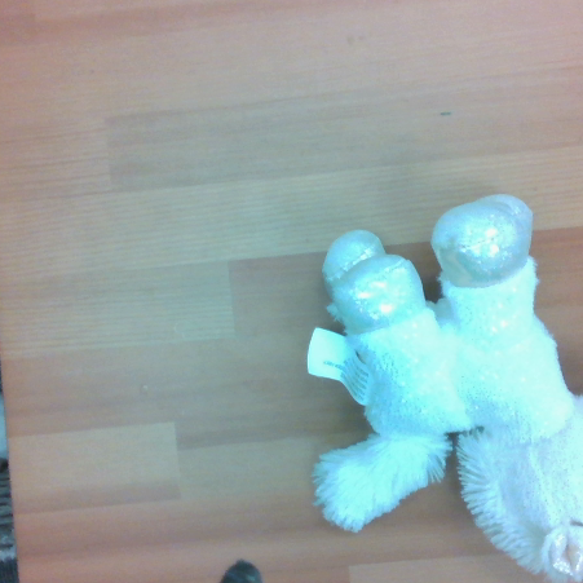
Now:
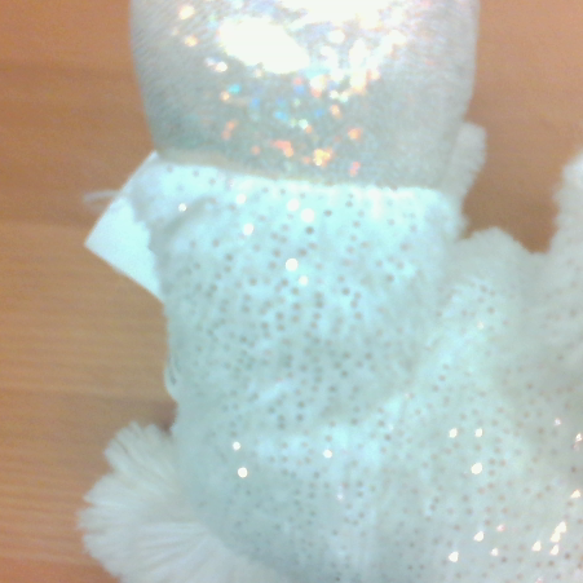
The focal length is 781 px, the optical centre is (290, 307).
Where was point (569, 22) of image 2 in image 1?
[368, 56]
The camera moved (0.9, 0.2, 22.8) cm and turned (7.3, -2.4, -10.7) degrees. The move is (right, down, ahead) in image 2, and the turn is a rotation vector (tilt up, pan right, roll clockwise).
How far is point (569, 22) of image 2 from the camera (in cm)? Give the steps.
Same point in image 1: (368, 56)
Lens distortion: small
Corrected for the turn = (368, 56) rotated by (-7.3, 2.4, 10.7) degrees = (433, 181)
Parallax in y = 181 - 22 = 159 px
Pixels from centre = 181 - 307 = -126 px
Depth = (focal length * move down - pixels from centre * move ahead) / parallax = (781 * 0.2 - (-126) * 22.8) / 159 = (156.2 - (-2872.8)) / 159 = 3029 / 159 = 19.1 cm
